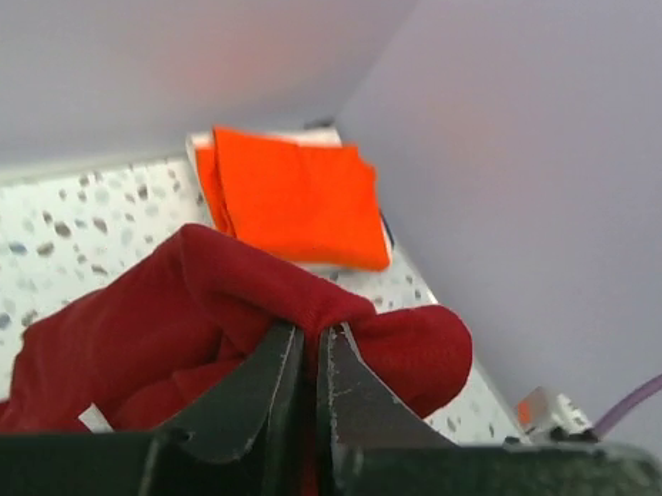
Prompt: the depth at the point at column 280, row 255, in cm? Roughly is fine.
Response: 66 cm

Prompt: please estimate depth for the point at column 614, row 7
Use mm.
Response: 630 mm

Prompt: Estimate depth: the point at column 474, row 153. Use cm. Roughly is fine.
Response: 80 cm

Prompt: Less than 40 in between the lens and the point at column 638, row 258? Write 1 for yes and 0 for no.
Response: 1

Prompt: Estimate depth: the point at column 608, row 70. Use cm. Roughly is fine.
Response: 65 cm

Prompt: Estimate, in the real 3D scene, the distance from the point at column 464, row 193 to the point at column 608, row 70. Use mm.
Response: 258 mm

